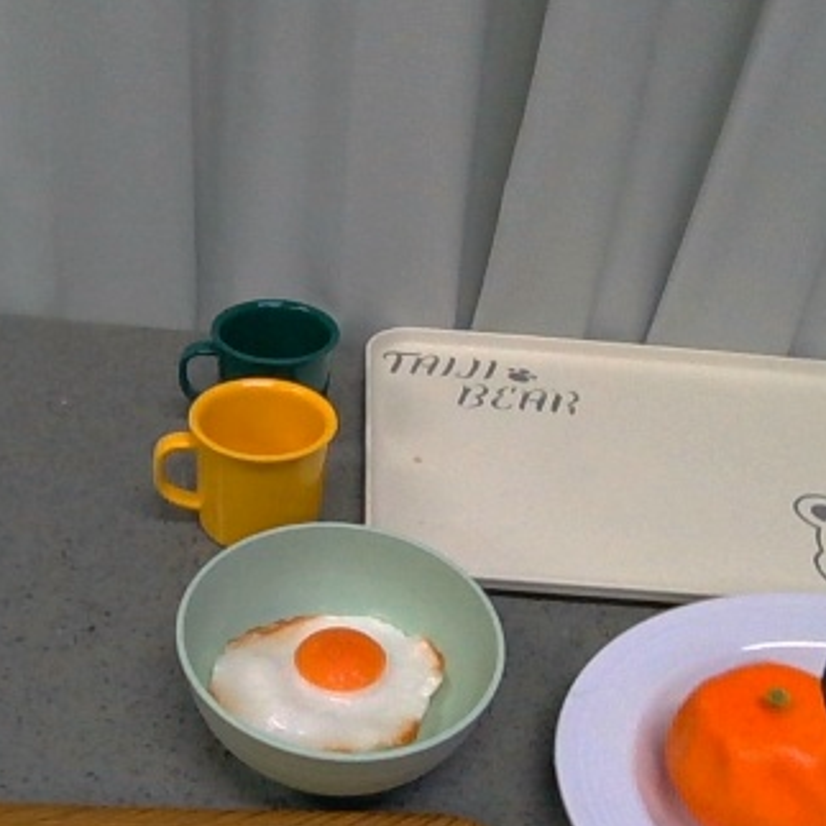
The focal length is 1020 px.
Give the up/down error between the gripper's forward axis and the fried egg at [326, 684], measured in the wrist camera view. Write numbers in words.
down: twenty-three centimetres
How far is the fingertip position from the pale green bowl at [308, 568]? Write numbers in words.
thirty-eight centimetres
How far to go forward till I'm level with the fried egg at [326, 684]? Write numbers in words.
twenty-five centimetres
